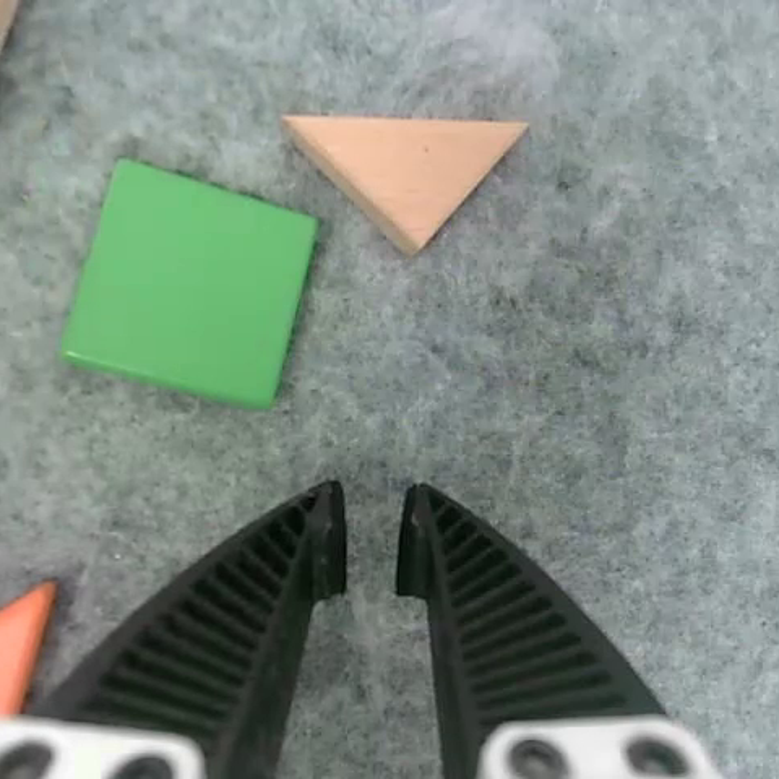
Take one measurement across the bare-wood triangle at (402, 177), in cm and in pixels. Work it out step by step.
Real span ≈ 2.3 cm
Edges: (400, 248), (405, 119)
Span in the image = √((405 − 400)² + (248 − 119)²) = 129 px
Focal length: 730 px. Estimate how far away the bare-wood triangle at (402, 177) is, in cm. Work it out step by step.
Depth = focal length × real span ÷ span in the image = 730 × 2.3 ÷ 129 = 13.0 cm
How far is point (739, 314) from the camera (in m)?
0.158
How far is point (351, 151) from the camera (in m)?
0.130
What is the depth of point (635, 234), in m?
0.152
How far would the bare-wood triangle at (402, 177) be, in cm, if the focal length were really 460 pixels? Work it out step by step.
Depth = focal length × real span ÷ span in the image = 460 × 2.3 ÷ 129 = 8.2 cm
